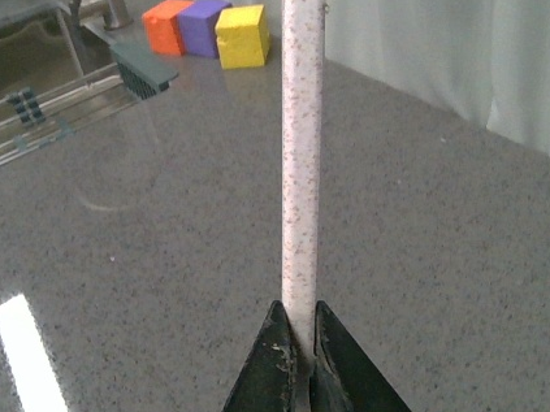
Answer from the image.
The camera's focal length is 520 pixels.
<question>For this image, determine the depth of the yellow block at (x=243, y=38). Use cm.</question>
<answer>Approx. 69.5 cm.</answer>
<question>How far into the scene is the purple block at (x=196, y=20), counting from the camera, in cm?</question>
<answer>Approx. 73.9 cm.</answer>
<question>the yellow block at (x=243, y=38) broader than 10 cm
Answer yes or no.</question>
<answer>No.</answer>
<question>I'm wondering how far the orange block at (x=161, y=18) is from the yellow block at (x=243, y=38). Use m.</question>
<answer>Approx. 0.151 m.</answer>
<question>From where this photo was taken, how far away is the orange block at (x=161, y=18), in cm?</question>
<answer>Approx. 76.8 cm.</answer>
